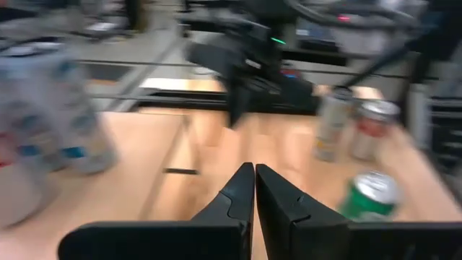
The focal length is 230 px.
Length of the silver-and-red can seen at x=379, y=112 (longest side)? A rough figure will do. I make the silver-and-red can seen at x=379, y=112 about 13 cm.
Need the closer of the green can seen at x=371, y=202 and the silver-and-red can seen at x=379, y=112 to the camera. The green can is the nearer one.
